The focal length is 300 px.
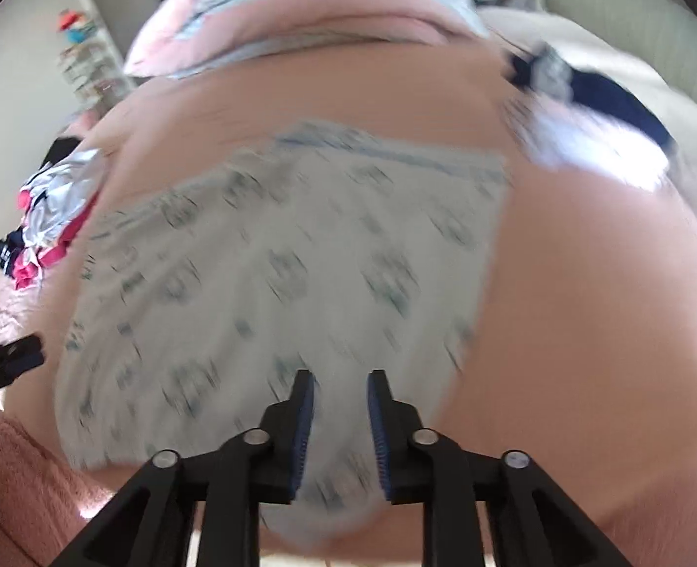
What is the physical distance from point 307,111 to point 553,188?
315mm

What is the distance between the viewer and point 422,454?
0.231ft

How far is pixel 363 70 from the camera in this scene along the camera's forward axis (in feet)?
1.398

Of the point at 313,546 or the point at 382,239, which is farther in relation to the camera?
the point at 382,239

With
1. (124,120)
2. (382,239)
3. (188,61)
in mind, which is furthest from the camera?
(124,120)

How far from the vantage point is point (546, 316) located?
17.9cm

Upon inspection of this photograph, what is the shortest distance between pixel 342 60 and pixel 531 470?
24.83 inches

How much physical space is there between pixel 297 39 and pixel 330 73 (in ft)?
0.727

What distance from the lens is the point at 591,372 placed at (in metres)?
0.152

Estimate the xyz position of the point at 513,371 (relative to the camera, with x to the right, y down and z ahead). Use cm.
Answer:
(10.4, 5.3, 16.6)

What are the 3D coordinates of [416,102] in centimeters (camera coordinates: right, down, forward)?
(8.7, -23.5, 34.0)

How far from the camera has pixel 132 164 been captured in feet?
1.391

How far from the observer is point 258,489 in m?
0.060

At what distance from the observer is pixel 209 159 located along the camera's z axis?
0.351m

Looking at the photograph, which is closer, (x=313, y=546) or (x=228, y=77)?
(x=313, y=546)

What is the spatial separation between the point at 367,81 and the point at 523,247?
35.4 centimetres

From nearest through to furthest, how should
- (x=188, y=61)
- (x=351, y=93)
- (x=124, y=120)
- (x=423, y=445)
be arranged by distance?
(x=423, y=445), (x=351, y=93), (x=188, y=61), (x=124, y=120)

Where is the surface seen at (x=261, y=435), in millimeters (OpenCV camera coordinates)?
(-24, 42, 76)

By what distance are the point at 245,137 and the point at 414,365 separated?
13.97 inches

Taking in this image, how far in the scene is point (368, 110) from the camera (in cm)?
34.3

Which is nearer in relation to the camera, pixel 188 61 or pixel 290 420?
pixel 290 420

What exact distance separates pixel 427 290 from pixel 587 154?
27.4 cm

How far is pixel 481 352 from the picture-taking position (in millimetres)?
175
